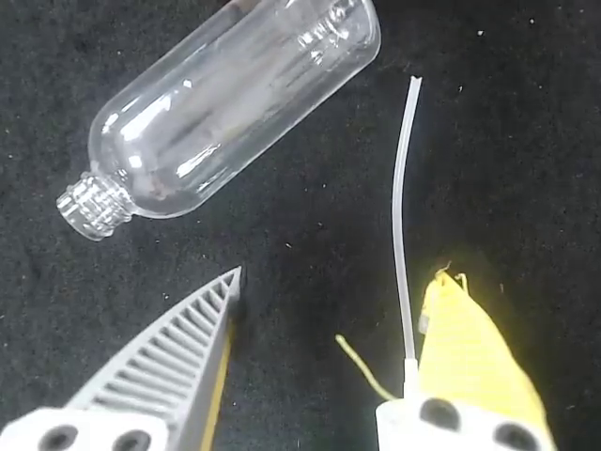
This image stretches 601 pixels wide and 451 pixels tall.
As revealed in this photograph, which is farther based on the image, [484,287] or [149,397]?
[484,287]

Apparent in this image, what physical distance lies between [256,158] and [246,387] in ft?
0.272

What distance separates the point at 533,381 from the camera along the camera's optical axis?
147mm

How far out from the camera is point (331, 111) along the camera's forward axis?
0.162 metres

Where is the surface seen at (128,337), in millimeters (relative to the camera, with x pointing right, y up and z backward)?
(-58, -43, -154)

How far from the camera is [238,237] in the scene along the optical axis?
158 mm

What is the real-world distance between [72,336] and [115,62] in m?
0.105

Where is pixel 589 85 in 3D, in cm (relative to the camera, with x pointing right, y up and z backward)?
(11.2, 5.0, -15.9)

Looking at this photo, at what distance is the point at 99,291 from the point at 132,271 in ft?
0.046

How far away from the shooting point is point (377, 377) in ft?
0.490

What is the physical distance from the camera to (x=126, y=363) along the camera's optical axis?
3.72 inches

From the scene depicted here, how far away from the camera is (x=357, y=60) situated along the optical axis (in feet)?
0.477

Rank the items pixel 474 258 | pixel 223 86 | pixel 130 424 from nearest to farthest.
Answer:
1. pixel 130 424
2. pixel 223 86
3. pixel 474 258

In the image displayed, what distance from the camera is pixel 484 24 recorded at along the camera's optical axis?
0.164m

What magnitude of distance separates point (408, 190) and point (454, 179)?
1.7cm

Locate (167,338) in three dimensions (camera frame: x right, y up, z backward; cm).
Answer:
(-3.0, -2.9, -10.4)

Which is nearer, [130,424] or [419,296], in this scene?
[130,424]

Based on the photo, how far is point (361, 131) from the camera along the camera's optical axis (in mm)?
161

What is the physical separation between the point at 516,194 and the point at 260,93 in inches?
3.89

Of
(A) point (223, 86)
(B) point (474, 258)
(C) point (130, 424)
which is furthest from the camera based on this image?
(B) point (474, 258)

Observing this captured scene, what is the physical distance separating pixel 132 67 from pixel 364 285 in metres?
0.122

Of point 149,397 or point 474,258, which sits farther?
point 474,258

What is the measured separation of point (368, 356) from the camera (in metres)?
0.151
